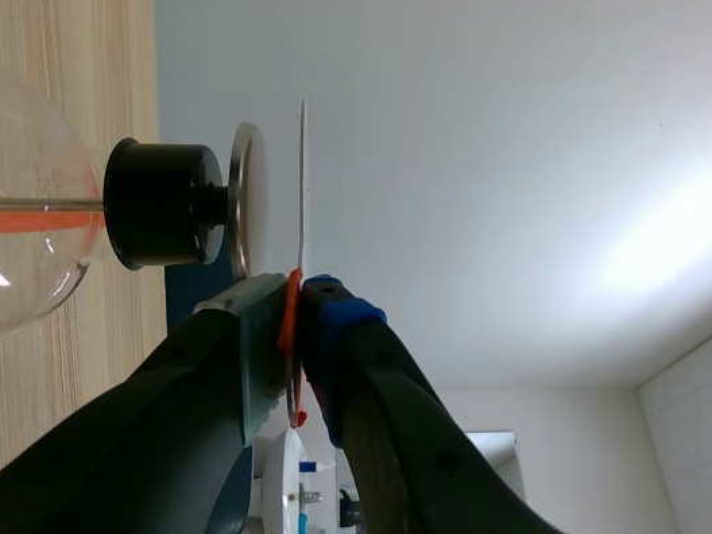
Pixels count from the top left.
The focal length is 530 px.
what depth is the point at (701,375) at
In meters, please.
2.274 meters

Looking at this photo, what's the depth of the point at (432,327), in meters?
2.169 meters

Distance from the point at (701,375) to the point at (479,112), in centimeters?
181.8 centimeters

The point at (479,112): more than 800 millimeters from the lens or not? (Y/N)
Y

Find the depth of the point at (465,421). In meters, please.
2.725 meters

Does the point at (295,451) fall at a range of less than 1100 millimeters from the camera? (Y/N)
N

